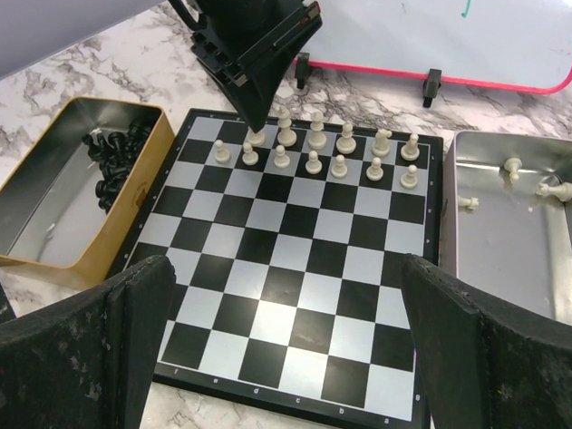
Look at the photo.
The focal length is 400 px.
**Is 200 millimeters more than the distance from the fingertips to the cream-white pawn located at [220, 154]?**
no

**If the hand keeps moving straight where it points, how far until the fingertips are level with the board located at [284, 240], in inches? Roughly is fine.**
around 5 inches

